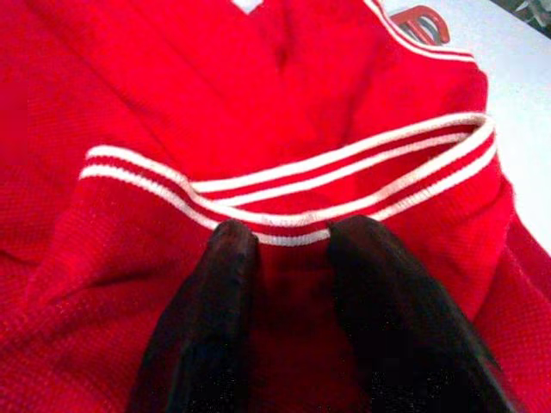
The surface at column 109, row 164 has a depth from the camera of 8.2 cm.
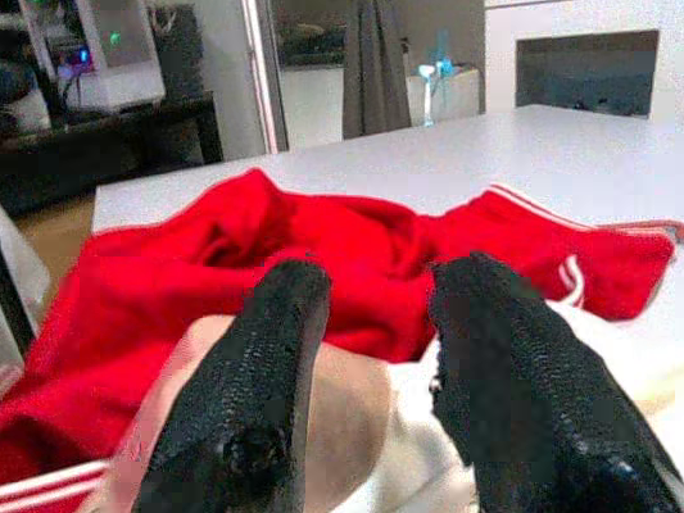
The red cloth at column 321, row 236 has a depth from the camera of 34.3 cm.
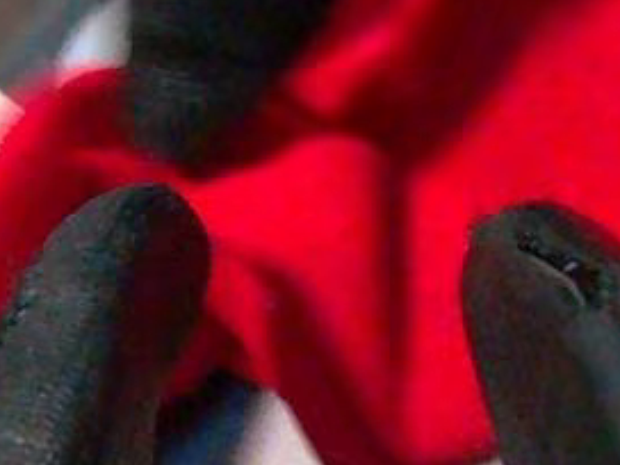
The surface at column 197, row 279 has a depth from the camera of 10.0 cm.
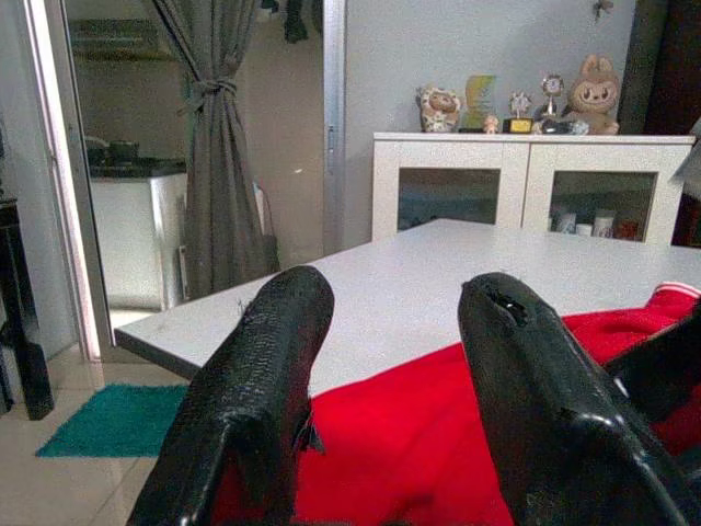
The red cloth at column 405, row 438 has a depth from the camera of 21.7 cm.
